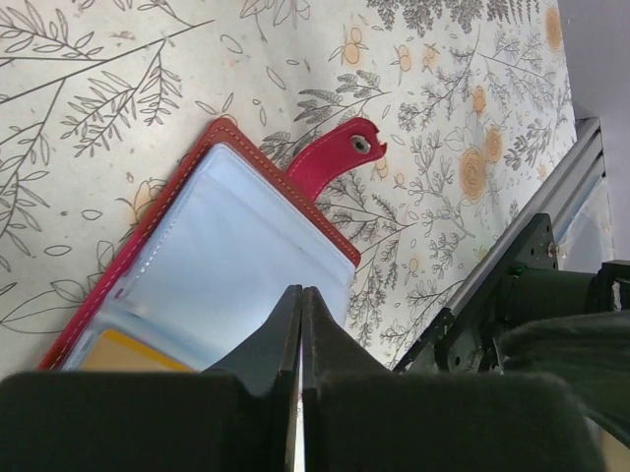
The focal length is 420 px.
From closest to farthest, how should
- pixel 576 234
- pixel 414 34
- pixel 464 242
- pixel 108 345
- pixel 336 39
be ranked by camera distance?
1. pixel 108 345
2. pixel 336 39
3. pixel 414 34
4. pixel 464 242
5. pixel 576 234

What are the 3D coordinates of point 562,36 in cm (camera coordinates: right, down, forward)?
(27.8, -22.4, 47.7)

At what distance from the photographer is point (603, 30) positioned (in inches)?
17.84

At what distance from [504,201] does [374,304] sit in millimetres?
178

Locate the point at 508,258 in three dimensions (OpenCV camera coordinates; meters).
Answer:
(0.156, 0.018, 0.342)

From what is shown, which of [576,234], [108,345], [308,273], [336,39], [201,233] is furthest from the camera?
[576,234]

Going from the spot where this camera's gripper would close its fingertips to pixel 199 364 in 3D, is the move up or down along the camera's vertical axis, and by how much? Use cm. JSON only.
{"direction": "down", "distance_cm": 2.9}

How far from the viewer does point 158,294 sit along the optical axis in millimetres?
148

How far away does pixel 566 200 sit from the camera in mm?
449

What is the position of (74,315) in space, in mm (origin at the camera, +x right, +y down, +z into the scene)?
(-80, 26, 138)

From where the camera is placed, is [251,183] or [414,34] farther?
[414,34]

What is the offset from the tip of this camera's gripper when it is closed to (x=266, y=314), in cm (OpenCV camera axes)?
(-1.7, 1.3, 3.1)

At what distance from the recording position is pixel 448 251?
11.59 inches

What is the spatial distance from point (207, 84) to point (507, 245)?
0.282 metres

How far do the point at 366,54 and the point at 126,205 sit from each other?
0.154 metres

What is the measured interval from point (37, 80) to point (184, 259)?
0.073 meters

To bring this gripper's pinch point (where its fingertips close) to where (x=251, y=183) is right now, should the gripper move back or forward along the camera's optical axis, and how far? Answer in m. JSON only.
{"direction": "forward", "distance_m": 0.020}

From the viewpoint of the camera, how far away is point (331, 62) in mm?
214

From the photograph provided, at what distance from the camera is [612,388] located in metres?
0.094

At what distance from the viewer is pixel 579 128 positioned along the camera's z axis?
19.49 inches

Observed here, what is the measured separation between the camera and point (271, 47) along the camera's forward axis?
0.621 ft

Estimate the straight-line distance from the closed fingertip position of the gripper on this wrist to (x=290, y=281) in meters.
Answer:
0.038

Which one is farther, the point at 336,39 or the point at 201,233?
the point at 336,39

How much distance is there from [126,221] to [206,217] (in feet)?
0.091

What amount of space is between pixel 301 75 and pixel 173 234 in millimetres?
102

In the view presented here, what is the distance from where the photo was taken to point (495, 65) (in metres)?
0.335

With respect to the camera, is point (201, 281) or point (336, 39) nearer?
point (201, 281)
